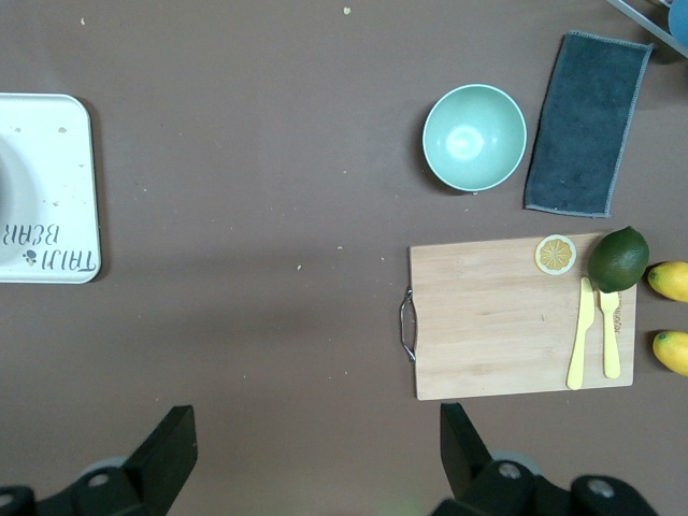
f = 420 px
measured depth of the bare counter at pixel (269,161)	585 millimeters
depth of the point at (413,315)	616 millimeters
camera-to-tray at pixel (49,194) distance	589 millimeters
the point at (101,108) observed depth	574 millimeters
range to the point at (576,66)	556 millimeters
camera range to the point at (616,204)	591 millimeters
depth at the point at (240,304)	619 millimeters
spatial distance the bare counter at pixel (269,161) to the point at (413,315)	304 millimeters
